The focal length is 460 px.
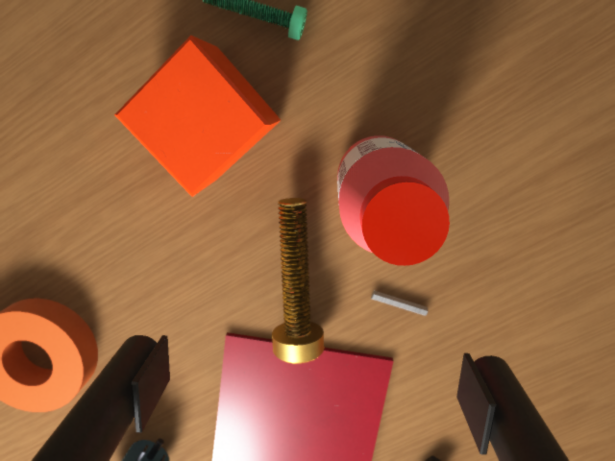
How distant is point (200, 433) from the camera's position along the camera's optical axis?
1.029ft

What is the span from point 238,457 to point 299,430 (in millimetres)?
47

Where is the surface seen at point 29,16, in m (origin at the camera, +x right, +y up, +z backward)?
(-0.148, 0.114, -0.246)

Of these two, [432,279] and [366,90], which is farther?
[432,279]

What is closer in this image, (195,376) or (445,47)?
(445,47)

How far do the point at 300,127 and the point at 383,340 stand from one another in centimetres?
13.9

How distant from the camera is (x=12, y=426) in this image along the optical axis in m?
0.320

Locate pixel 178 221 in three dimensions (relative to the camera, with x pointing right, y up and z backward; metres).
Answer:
(-0.076, 0.005, -0.273)

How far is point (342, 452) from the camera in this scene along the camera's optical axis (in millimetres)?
307

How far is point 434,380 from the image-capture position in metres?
0.293

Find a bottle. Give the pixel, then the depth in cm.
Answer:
(392,201), 15.8 cm

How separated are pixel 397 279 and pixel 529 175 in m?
0.094

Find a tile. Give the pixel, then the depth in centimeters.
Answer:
(298, 404), 29.9 centimeters

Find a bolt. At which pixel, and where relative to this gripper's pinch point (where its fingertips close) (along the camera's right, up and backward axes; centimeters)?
(297,327), offset (-0.8, -1.2, -11.5)

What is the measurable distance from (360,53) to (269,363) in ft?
0.625

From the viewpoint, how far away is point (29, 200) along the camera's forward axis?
0.274 metres

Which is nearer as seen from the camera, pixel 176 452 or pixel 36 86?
pixel 36 86

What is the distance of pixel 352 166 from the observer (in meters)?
0.195

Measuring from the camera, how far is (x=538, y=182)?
0.256 metres

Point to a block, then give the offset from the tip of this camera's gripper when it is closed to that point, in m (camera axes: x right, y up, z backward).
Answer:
(197,114), offset (-0.051, 0.095, -0.059)

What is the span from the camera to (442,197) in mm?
179
